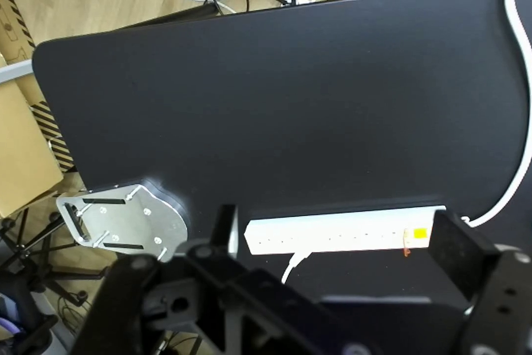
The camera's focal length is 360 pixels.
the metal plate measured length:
28 cm
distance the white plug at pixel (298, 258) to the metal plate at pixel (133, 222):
34 cm
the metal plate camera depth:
71 cm
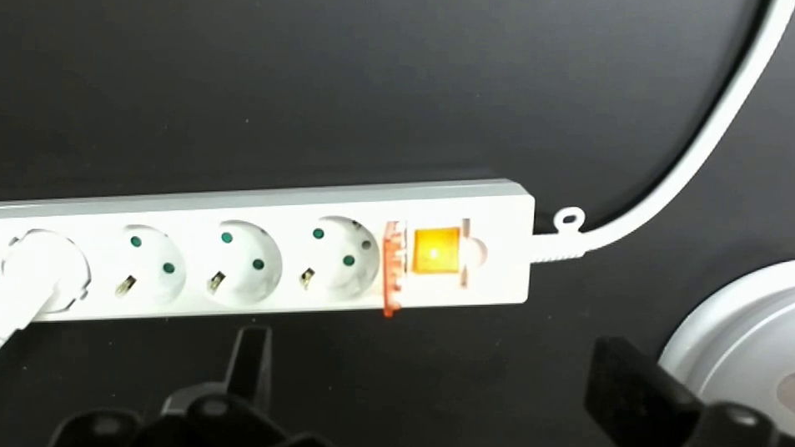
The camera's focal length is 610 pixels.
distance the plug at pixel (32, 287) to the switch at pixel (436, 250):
18 cm
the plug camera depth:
28 cm
